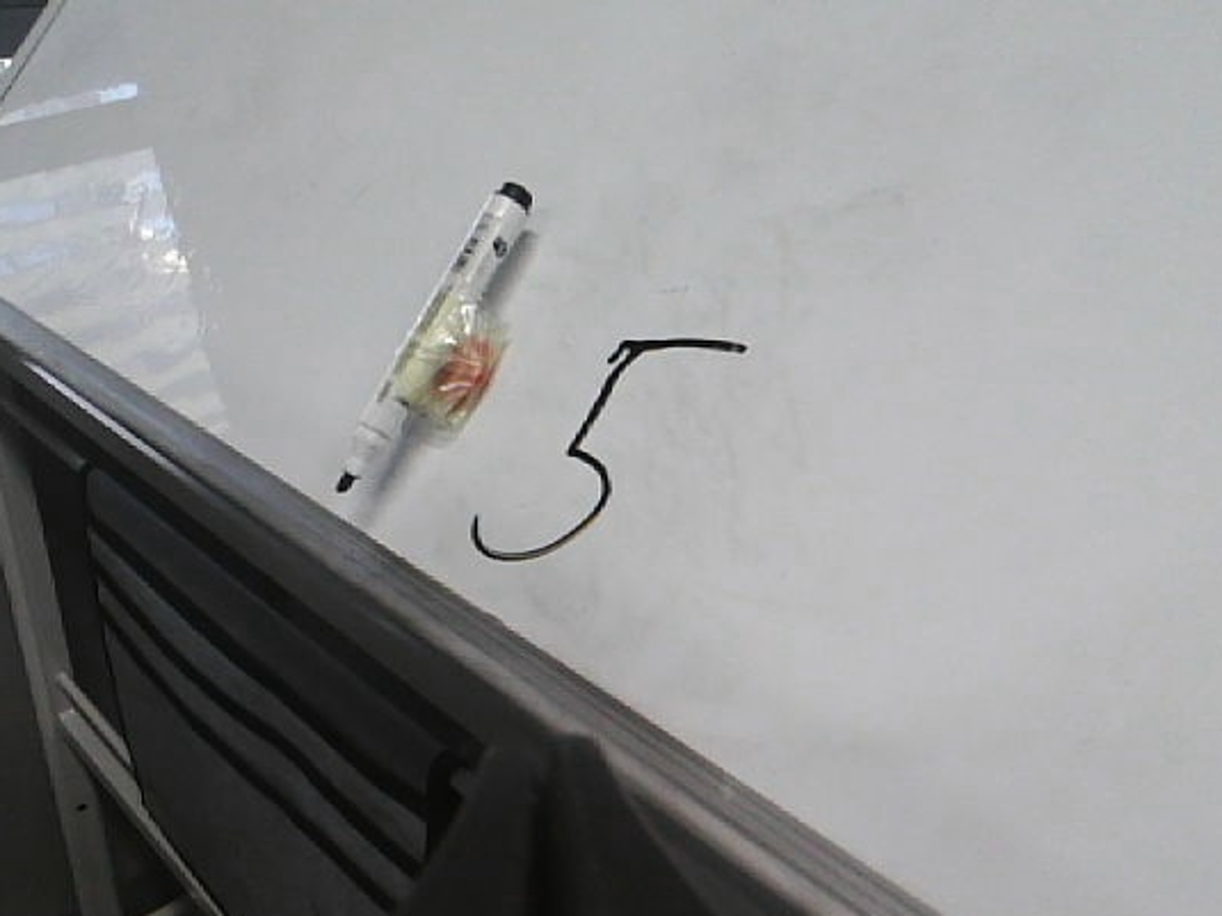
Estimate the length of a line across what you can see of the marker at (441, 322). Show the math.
True size ≈ 13.1 cm
Edges: (343, 492), (522, 186)
Size in the image = √((522 − 343)² + (492 − 186)²) = 355 px
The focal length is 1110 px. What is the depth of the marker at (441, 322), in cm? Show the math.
Distance from the camera = focal length × true size ÷ size in the image = 1110 × 13.1 ÷ 355 = 41.0 cm
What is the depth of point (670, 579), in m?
0.34
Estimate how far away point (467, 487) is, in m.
0.40
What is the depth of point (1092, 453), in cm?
28.1
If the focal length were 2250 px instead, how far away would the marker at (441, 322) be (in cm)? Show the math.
Distance from the camera = focal length × true size ÷ size in the image = 2250 × 13.1 ÷ 355 = 83.0 cm
